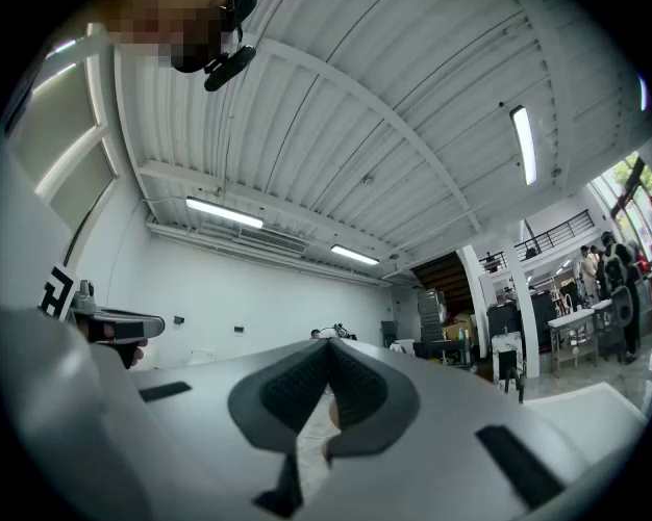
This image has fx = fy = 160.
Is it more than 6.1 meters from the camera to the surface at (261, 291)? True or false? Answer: False
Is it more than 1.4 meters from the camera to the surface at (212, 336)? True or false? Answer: True
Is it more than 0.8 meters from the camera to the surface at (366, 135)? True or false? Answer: True
